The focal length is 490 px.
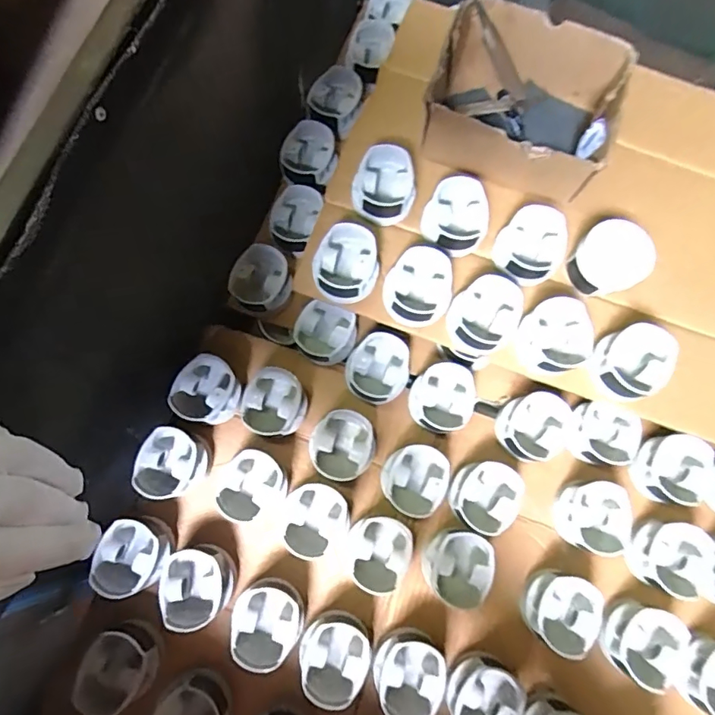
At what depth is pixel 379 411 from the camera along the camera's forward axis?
591mm

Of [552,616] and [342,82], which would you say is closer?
[552,616]

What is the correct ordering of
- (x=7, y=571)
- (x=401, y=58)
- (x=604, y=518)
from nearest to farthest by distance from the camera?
(x=7, y=571)
(x=604, y=518)
(x=401, y=58)

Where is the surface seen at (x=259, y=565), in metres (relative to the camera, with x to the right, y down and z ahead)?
(-0.109, 0.232, 0.544)

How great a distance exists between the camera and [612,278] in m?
0.552

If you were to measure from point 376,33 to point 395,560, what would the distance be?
2.240 ft

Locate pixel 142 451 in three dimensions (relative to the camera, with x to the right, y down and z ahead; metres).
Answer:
(-0.236, 0.103, 0.534)

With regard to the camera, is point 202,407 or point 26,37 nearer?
point 202,407

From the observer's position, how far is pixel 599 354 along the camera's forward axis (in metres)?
0.535

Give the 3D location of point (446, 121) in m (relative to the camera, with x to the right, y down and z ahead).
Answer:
(0.100, -0.265, 0.546)

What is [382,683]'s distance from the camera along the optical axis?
490 millimetres

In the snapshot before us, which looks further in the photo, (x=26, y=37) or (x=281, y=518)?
(x=26, y=37)

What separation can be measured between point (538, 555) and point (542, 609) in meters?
0.060

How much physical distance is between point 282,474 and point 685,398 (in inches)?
18.84

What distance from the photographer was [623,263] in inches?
21.38

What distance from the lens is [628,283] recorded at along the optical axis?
545mm

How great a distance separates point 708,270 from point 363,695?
0.649 m

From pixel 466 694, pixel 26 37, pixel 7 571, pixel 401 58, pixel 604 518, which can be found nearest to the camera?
pixel 7 571

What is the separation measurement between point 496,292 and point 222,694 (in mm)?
509

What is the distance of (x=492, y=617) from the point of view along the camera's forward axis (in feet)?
1.795

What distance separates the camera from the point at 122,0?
296 mm

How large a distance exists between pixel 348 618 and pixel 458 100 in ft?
2.062

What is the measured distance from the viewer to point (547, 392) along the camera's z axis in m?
0.583
